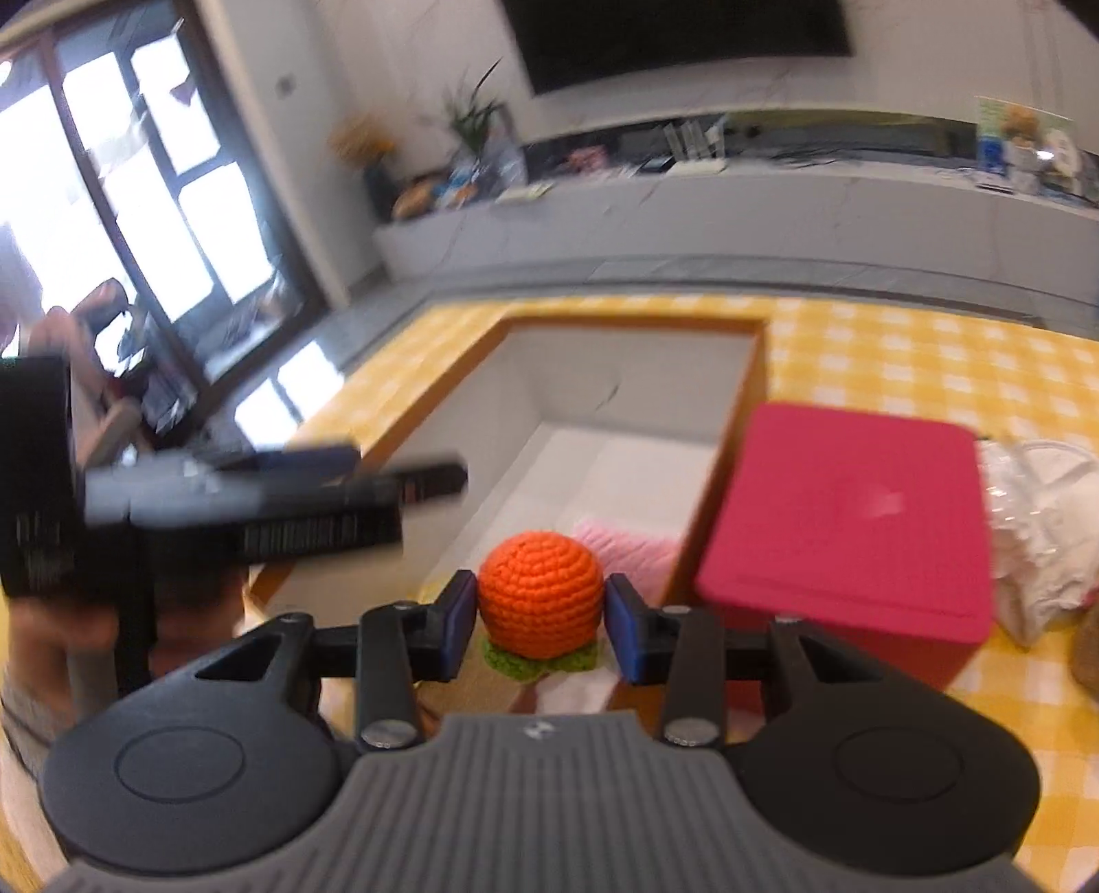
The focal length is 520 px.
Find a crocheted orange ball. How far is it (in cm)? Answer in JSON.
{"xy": [540, 584], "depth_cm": 12.7}
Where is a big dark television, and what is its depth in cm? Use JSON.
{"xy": [570, 41], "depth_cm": 136.9}
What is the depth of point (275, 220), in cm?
219.4
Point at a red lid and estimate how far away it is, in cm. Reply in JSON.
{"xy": [852, 519], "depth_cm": 17.2}
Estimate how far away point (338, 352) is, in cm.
203.0
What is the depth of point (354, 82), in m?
1.951
